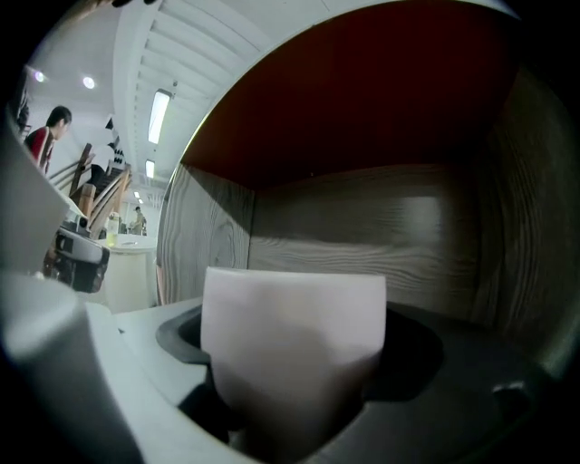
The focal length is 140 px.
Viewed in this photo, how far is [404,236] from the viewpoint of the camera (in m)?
0.104

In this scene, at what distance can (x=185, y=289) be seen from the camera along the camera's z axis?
151 mm

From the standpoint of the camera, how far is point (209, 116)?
0.260ft

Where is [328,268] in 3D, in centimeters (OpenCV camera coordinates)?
(4.2, 4.2, 14.7)

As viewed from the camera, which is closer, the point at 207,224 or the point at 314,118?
the point at 314,118

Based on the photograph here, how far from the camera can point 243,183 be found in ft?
0.693

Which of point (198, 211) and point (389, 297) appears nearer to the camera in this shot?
point (389, 297)

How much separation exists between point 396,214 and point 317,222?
0.282ft

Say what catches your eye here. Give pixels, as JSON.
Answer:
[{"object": "person", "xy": [44, 130]}, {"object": "cup", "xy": [294, 344]}]

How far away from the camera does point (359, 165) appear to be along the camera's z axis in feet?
0.429

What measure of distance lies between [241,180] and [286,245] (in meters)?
0.124

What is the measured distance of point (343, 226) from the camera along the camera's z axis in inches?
5.62

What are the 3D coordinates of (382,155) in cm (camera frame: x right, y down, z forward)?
(8.7, -7.2, 10.5)

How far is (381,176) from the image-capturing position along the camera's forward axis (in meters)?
0.122

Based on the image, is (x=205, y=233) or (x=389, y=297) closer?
(x=389, y=297)

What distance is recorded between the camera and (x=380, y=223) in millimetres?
120

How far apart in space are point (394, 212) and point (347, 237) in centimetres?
5.4

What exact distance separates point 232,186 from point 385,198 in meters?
0.213
